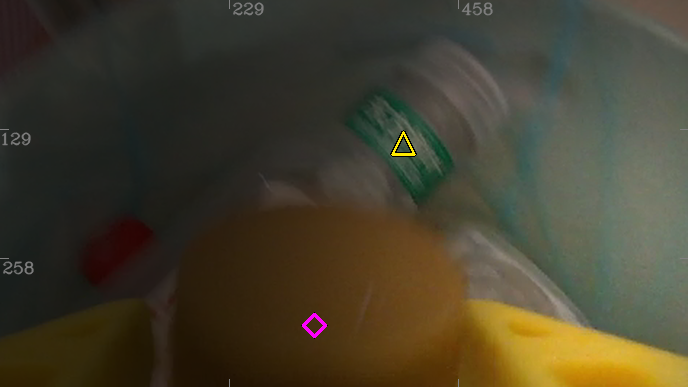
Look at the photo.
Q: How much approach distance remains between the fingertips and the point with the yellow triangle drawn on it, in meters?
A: 0.112m forward.
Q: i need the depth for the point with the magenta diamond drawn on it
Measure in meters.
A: The depth is 0.078m.
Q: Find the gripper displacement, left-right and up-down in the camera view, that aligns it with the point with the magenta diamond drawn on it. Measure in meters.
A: The move is 0.001m to the right and 0.012m up.
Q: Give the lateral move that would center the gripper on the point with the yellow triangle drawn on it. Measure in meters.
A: That's 0.037m to the right.
